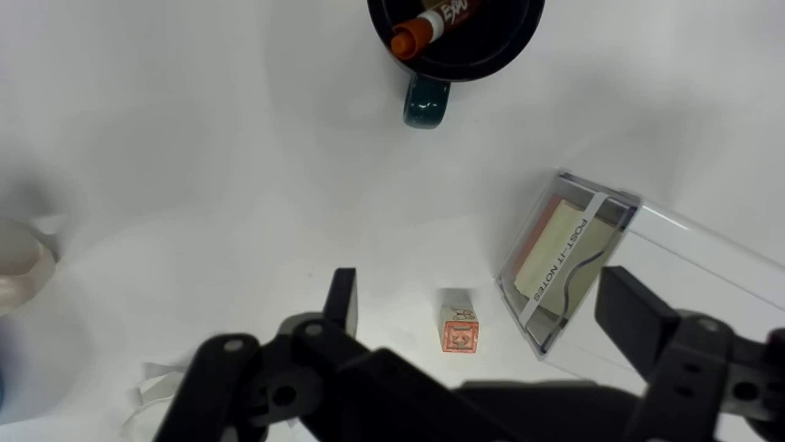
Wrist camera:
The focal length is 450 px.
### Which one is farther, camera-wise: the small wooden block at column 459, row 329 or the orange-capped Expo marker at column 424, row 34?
The small wooden block.

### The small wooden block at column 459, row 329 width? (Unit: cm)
Approx. 3.3 cm.

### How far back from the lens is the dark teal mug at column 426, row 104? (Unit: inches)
Approx. 11.4 in.

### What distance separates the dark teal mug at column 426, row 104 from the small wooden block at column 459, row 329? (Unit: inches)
Approx. 7.8 in.

